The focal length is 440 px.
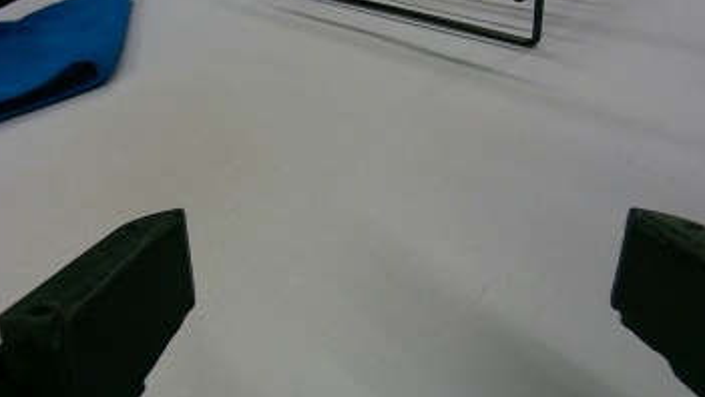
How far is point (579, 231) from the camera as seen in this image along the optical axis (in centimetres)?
15.8

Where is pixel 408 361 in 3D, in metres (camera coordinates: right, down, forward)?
(0.019, 0.054, 0.143)

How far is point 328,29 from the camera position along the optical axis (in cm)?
29.4

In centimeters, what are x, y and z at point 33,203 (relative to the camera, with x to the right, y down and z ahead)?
(-18.1, 0.3, 24.8)

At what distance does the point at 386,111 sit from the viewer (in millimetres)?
225

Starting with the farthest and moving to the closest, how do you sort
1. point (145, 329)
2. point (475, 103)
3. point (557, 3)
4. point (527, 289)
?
point (557, 3) → point (475, 103) → point (527, 289) → point (145, 329)

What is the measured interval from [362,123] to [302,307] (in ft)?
0.335

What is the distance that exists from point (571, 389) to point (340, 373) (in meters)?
0.071

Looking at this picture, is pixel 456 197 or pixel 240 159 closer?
pixel 456 197

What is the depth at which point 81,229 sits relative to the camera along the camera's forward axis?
0.734 ft

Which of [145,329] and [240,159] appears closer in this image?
[145,329]

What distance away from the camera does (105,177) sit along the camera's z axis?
0.247 metres

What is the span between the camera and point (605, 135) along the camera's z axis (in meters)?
0.182

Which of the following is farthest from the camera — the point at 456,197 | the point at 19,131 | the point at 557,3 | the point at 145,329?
the point at 19,131

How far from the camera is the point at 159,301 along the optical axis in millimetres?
77

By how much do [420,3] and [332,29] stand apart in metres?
0.061

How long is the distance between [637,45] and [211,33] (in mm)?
281

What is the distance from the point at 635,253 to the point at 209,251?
6.38 inches

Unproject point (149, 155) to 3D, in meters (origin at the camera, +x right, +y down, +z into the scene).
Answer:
(-0.116, -0.025, 0.251)

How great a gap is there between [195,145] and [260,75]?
0.065 m

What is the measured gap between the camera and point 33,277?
21.0cm

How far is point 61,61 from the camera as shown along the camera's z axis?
33.4cm

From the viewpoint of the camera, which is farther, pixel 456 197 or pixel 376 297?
pixel 456 197
